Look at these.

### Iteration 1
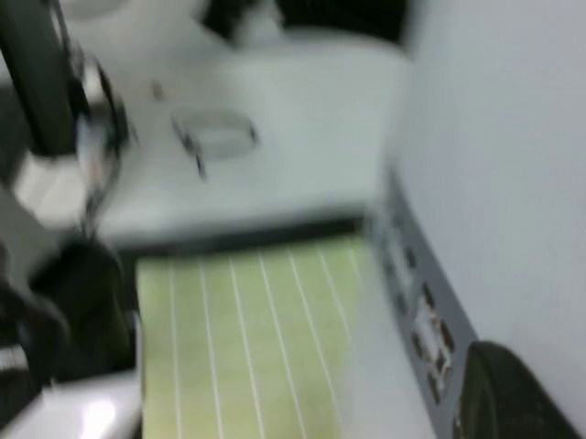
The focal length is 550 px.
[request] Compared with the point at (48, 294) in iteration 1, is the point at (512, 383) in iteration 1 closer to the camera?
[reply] Yes.

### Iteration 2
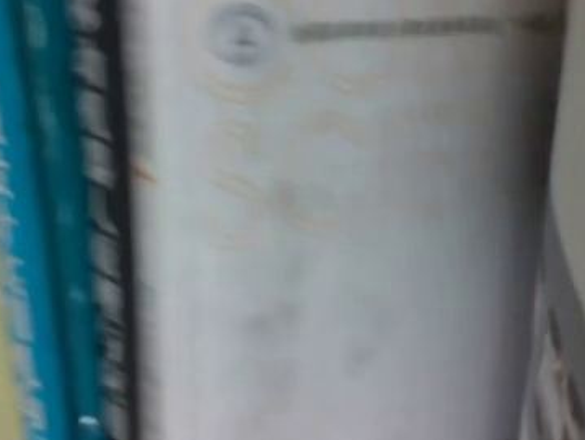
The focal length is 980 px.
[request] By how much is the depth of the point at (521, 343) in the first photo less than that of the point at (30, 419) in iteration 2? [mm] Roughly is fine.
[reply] 114 mm.
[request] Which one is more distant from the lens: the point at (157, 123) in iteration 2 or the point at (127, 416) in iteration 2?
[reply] The point at (127, 416) in iteration 2.
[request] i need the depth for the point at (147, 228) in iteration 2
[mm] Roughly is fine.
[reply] ~190 mm.
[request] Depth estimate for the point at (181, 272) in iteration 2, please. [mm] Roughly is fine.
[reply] ~190 mm.
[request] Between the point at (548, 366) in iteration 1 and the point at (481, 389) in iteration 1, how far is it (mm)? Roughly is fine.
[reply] ~12 mm.
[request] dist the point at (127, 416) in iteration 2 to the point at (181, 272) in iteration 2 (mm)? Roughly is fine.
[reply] ~41 mm.
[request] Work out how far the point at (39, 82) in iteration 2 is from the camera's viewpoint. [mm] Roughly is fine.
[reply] ~193 mm.
